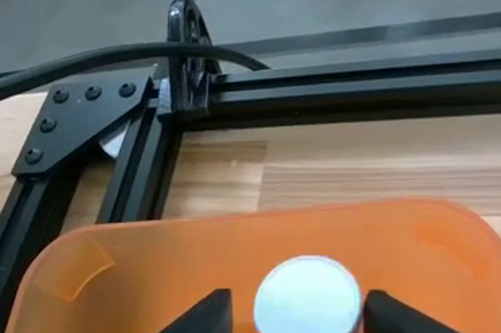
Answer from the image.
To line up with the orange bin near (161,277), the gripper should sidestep left.
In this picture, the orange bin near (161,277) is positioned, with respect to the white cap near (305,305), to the left.
